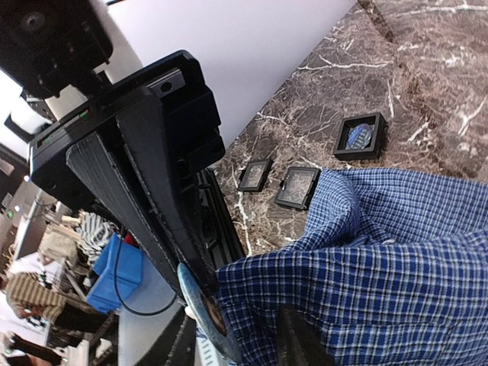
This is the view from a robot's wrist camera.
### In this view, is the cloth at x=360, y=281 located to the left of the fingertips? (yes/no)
No.

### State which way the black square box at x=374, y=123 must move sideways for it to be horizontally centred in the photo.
Left.

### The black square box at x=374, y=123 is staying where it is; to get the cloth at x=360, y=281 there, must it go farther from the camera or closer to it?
Farther.

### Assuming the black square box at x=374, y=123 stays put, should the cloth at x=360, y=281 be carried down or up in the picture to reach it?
Up.

